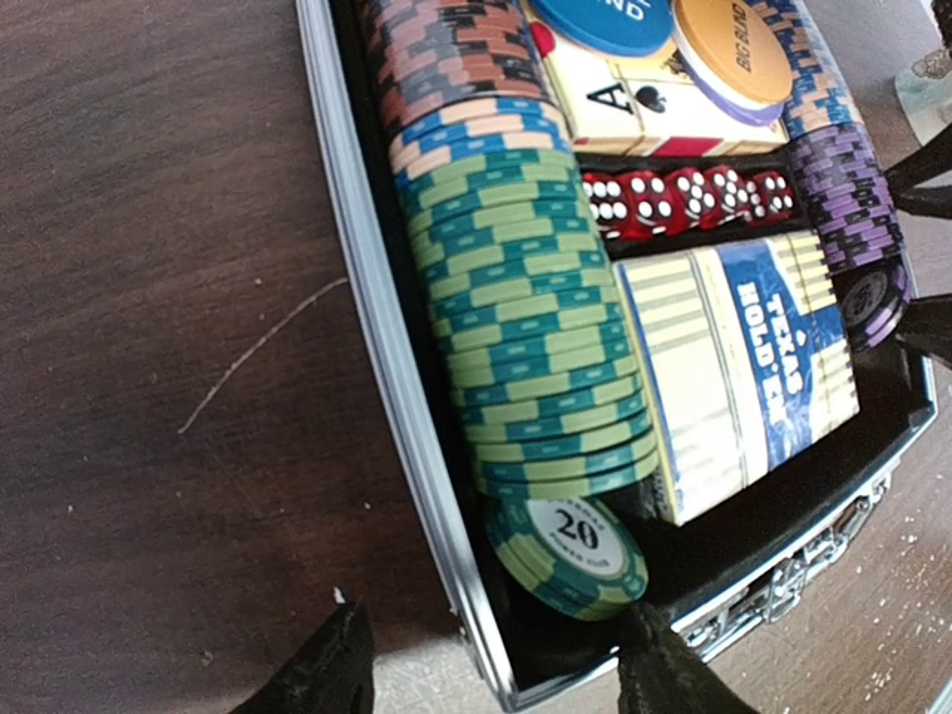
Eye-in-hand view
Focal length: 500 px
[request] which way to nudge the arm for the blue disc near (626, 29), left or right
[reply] right
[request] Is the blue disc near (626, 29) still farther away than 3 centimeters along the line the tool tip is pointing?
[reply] yes
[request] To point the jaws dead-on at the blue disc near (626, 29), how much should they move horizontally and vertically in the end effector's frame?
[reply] 3.6 centimeters right; 12.6 centimeters up
